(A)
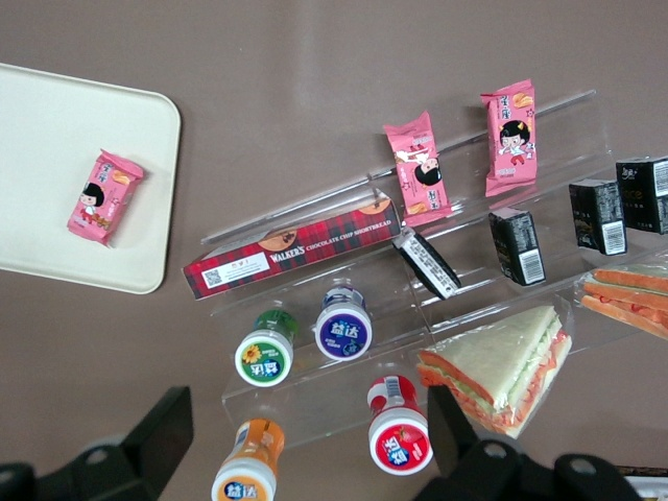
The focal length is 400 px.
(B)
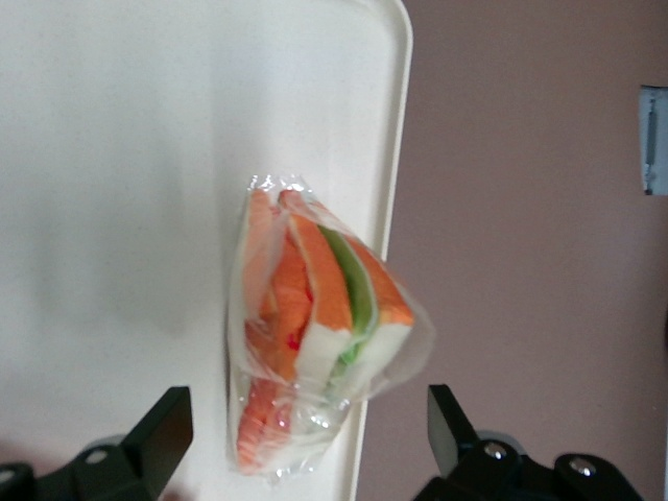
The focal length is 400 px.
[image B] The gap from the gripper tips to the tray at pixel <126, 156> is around 5.7 inches.
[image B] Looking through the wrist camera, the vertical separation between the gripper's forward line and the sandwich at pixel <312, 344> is 1.1 inches up.
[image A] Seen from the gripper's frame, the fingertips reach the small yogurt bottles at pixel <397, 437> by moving 2.3 inches to the right, 4.9 inches down and 6.4 inches forward.
